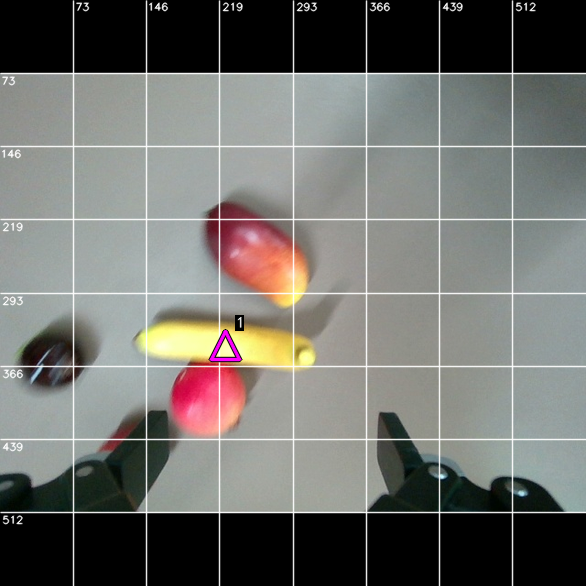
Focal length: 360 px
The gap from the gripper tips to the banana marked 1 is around 0.217 meters.
